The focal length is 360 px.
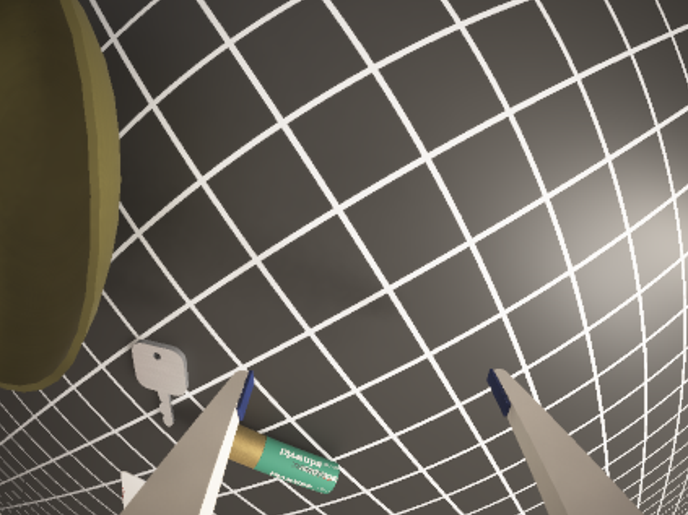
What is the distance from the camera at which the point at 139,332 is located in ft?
0.475

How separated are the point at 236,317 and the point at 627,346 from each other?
0.197 metres

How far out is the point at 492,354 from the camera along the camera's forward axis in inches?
5.81

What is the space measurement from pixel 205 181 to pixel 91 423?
0.558ft

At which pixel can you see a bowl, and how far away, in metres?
(18, 171), 0.115 metres

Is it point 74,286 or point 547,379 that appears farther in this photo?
point 547,379

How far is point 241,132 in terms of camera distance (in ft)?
0.388

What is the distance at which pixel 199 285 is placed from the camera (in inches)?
5.39

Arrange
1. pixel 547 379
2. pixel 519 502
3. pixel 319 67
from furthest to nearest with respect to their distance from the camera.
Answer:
pixel 519 502 > pixel 547 379 > pixel 319 67

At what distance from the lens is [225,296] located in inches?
5.45

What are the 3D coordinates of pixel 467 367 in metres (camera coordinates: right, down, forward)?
(0.055, 0.049, 0.150)

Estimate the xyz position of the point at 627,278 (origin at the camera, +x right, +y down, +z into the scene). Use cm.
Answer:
(13.5, 0.9, 13.6)

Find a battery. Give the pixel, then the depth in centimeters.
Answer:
[283, 460], 15.0 centimeters

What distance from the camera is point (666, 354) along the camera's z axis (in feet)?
0.499

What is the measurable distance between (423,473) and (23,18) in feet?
0.944

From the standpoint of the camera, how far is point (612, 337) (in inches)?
5.76

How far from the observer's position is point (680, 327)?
0.480 feet

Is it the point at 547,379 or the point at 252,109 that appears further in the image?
the point at 547,379

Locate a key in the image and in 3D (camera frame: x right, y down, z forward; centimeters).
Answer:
(161, 372), at (-8.5, 5.3, 14.8)

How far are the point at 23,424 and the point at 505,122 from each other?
1.147ft
